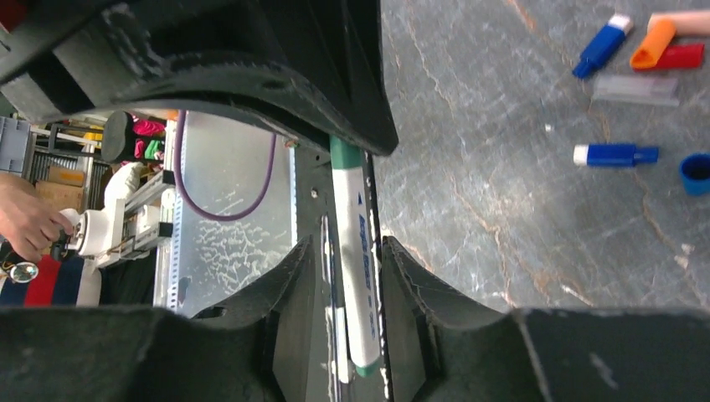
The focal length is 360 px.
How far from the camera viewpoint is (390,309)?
113 mm

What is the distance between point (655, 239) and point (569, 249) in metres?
0.04

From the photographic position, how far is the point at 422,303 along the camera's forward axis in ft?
0.26

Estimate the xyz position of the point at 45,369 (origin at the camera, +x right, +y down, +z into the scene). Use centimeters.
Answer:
(-2.7, 1.5, 3.1)

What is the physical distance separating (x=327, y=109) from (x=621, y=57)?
222 mm

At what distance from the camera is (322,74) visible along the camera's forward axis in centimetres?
11.6

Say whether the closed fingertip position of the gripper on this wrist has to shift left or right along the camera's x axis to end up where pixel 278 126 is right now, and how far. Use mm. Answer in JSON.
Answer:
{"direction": "left", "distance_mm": 25}

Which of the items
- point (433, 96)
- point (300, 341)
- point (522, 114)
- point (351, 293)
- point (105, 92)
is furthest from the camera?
point (433, 96)

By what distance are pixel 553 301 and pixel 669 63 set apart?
6.16 inches

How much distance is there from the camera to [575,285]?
0.750 feet

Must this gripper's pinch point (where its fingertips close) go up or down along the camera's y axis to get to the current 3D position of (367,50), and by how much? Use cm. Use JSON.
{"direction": "up", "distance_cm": 7.5}

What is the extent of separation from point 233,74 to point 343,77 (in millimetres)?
53

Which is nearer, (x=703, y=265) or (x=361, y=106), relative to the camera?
(x=361, y=106)

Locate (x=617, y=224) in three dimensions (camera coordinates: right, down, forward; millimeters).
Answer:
(160, 14, 218)

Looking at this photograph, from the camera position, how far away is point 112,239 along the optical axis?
33.05 inches

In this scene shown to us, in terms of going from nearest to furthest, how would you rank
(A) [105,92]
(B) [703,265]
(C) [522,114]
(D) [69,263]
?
1. (A) [105,92]
2. (B) [703,265]
3. (C) [522,114]
4. (D) [69,263]

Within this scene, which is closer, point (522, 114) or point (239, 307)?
point (239, 307)

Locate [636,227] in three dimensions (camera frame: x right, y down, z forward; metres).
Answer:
(0.167, 0.015, 0.211)

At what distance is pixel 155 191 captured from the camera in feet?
2.49

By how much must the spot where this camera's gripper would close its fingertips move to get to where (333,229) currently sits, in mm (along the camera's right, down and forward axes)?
(-19, 13, 238)

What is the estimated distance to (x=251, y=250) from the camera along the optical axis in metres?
0.49

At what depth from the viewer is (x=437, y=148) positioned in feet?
1.03

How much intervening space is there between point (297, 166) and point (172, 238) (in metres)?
0.39

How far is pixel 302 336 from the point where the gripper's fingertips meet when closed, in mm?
51

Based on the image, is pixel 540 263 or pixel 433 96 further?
pixel 433 96

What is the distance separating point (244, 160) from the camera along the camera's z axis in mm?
547

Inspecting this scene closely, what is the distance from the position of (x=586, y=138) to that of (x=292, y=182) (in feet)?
1.03
